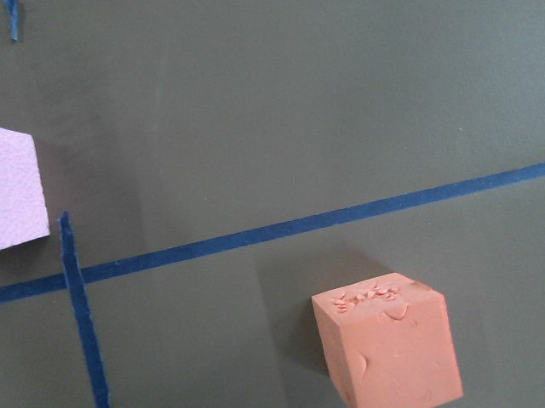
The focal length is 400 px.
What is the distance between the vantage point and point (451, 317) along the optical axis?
28.2cm

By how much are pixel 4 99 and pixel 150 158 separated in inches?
3.51

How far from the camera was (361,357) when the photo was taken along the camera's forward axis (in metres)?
0.209

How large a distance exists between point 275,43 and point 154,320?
7.61 inches

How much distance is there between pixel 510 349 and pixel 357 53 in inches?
9.51

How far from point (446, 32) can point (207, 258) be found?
22.6 centimetres

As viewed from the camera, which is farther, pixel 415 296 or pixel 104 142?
pixel 104 142

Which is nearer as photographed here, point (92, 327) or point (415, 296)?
point (415, 296)

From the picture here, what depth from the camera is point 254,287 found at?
0.259 meters

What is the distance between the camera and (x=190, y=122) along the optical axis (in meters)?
0.249

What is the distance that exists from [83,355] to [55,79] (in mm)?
169

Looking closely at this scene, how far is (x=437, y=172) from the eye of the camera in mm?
277

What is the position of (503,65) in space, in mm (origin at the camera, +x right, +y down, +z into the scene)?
(165, -101, 283)

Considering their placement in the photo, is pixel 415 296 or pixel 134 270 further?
pixel 134 270

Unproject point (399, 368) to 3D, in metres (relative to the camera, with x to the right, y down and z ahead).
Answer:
(0.067, 0.086, 0.211)

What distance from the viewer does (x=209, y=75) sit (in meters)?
0.250

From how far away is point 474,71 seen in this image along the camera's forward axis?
279mm

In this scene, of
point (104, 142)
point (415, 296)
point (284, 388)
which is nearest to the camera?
point (415, 296)

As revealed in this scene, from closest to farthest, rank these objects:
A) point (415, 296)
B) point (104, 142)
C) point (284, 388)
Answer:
point (415, 296) < point (104, 142) < point (284, 388)

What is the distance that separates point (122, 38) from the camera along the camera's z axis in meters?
0.241

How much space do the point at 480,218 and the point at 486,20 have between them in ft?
0.462

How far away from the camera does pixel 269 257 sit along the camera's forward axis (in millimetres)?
260

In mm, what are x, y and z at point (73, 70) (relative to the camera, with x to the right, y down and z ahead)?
(-120, -82, 237)
